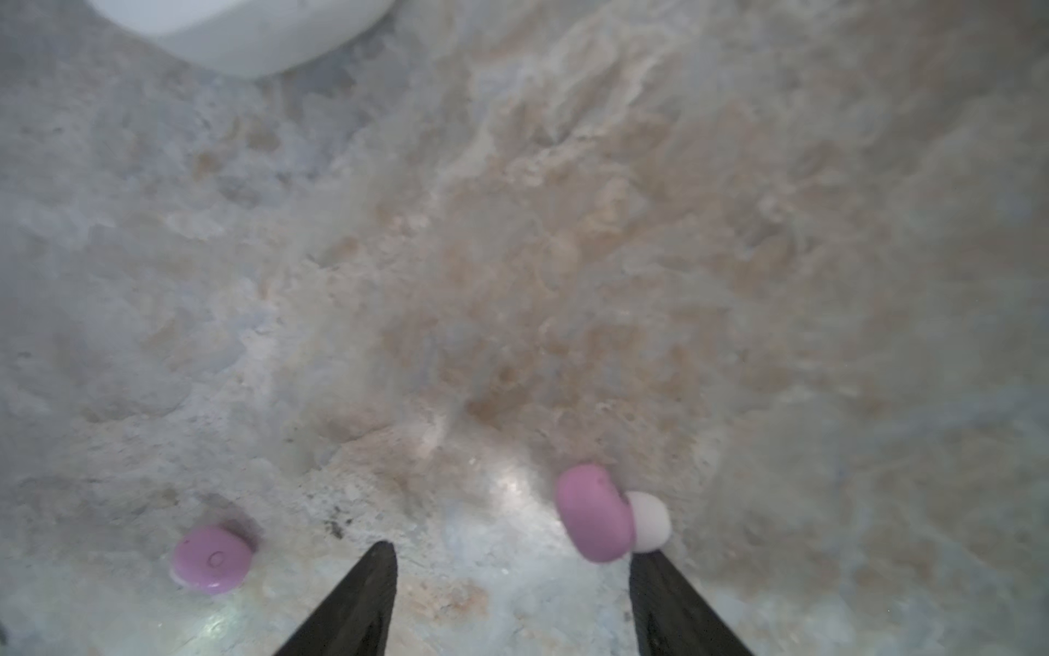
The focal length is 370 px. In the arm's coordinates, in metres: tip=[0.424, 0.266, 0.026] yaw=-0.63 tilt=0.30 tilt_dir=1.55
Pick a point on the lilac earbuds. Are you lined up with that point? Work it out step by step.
Lilac earbuds: at (213, 560)
Going straight down, the gripper lands at: (514, 538)
Gap right in the image ≈ -0.093 m
Gap up in the image ≈ -0.015 m
Image right, in the arm's axes = (cos(yaw), sin(yaw)) = (cos(-0.63), sin(-0.63)) = (0.808, -0.589)
Image up, in the arm's axes = (-sin(yaw), cos(yaw)) = (0.589, 0.808)
Move = gap right * image right + gap up * image up = -0.093 * (0.808, -0.589) + (-0.015) * (0.589, 0.808) = (-0.084, 0.043) m
Target = tip + move = (0.424, 0.266) + (-0.084, 0.043) = (0.340, 0.309) m
Length of the move = sqrt((-0.084)^2 + 0.043^2) = 0.094 m
Lined up (within 0.02 m)? 0.094 >= 0.02, so no
